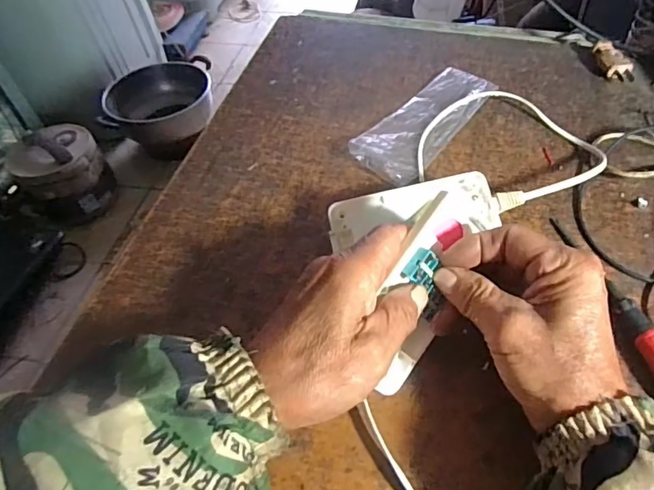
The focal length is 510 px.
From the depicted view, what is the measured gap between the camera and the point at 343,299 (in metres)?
0.259

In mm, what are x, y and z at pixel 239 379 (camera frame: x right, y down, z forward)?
(-41, 64, 253)

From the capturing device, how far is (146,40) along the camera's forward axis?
5.959 ft

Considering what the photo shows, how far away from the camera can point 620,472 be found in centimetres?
20.8

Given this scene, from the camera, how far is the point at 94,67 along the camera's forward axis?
63.16 inches

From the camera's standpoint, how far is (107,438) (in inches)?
8.91

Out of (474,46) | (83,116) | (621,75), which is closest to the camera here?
(621,75)

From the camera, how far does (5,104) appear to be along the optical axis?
4.927 feet

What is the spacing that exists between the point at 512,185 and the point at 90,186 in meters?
1.300

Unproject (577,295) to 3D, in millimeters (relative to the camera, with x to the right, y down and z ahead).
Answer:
(130, 26, 252)

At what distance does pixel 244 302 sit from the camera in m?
0.378

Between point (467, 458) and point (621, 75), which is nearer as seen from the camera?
point (467, 458)

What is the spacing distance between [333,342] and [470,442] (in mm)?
119

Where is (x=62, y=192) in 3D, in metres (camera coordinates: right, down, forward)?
(-0.690, -0.141, 1.421)

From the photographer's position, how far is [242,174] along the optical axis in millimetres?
455

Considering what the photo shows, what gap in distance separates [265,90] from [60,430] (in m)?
0.383

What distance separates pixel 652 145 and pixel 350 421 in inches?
14.80

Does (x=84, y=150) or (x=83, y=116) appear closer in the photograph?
(x=84, y=150)

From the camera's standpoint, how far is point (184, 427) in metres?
0.235

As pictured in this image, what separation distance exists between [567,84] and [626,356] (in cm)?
31.1

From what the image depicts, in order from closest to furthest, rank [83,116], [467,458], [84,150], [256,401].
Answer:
[256,401], [467,458], [84,150], [83,116]

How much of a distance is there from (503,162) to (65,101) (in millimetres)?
1522
